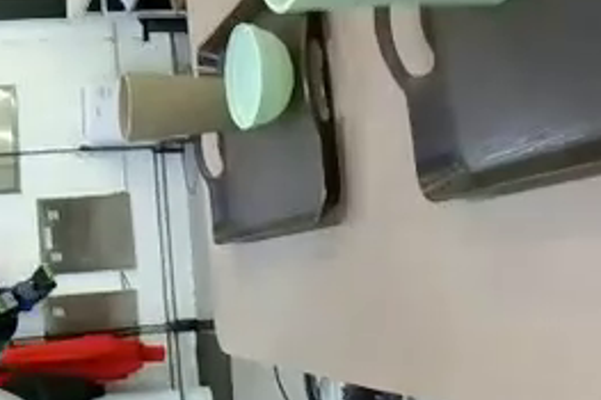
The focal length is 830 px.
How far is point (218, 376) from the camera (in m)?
4.323
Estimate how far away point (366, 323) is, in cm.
76.8
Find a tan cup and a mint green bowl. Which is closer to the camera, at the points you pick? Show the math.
Tan cup: at (163, 106), depth ≈ 96.6 cm
Mint green bowl: at (261, 65), depth ≈ 82.4 cm
Comparison: 82.4 < 96.6
Answer: mint green bowl
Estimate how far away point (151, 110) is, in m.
0.962
